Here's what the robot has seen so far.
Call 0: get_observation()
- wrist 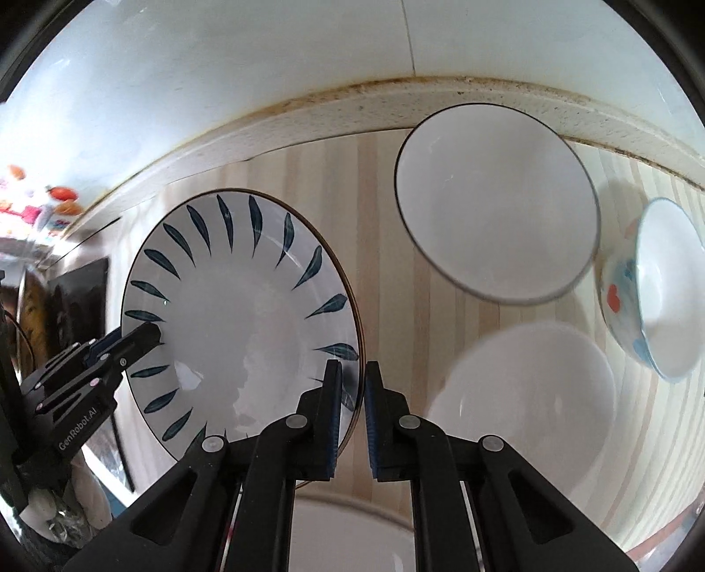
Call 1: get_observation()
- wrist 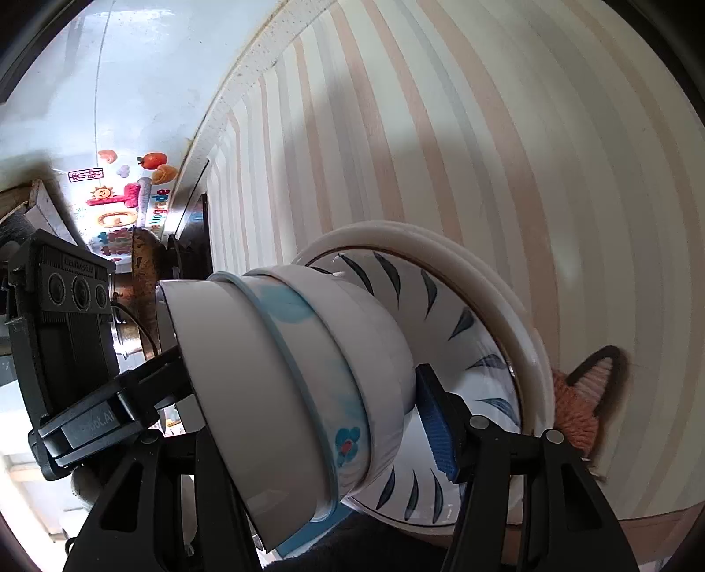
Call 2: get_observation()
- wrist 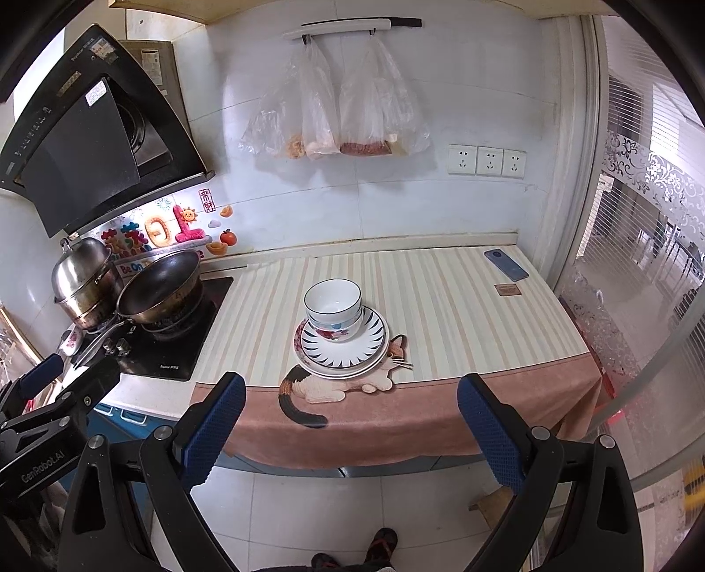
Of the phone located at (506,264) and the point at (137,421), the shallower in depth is the point at (137,421).
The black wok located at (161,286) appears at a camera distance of 0.704 meters.
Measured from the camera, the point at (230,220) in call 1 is 0.322 meters away.
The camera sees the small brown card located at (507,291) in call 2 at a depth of 0.658 meters.
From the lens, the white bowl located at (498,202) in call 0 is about 0.122 meters away.
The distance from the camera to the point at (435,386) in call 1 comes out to 0.099 meters.
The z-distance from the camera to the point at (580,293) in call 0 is 0.146 meters.
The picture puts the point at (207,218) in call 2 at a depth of 0.759 meters.
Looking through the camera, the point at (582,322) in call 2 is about 0.626 meters away.
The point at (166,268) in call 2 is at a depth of 0.718 meters.
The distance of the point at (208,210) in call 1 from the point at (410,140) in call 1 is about 0.396 meters.
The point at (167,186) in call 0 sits 0.239 meters from the camera.
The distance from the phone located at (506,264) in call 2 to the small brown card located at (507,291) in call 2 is 0.124 meters.
